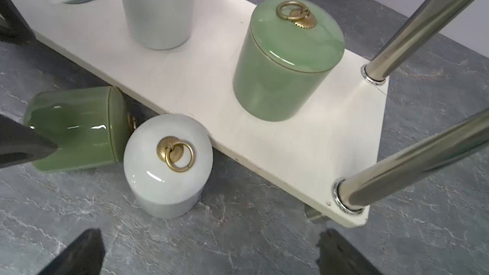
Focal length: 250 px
[request] I'm wondering how far the olive green tea canister near (294, 45) is from the white tea canister near (169, 153).
A. 271 mm B. 125 mm
[reply] B.
[request] Width across the olive green tea canister near (294, 45), please.
A. 43 mm B. 16 mm C. 72 mm D. 26 mm
[reply] C.
[request] Looking at this photo, what's the depth of the olive green tea canister near (294, 45)?
A. 194 mm B. 112 mm
[reply] A.
